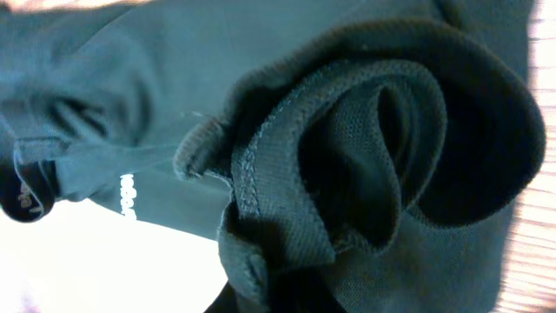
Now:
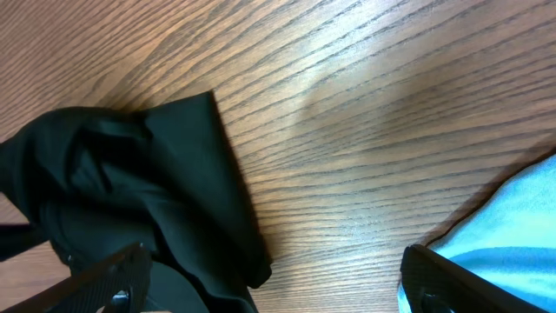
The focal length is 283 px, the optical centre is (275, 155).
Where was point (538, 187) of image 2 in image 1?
out of view
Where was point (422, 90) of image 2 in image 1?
out of view
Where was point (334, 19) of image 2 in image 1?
out of view
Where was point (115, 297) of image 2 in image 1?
on the gripper
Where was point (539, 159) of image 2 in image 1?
out of view
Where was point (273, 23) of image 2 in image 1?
out of view
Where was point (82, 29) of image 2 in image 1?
out of view
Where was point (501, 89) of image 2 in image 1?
out of view
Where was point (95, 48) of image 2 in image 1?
out of view
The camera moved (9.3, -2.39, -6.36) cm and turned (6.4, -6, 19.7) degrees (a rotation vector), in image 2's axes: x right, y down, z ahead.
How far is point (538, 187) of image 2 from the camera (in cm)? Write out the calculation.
In image 1: out of view, so can't triangulate
Depth ≈ 15.2 cm
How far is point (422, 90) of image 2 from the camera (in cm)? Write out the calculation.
In image 1: out of view, so can't triangulate
Depth ≈ 16.1 cm
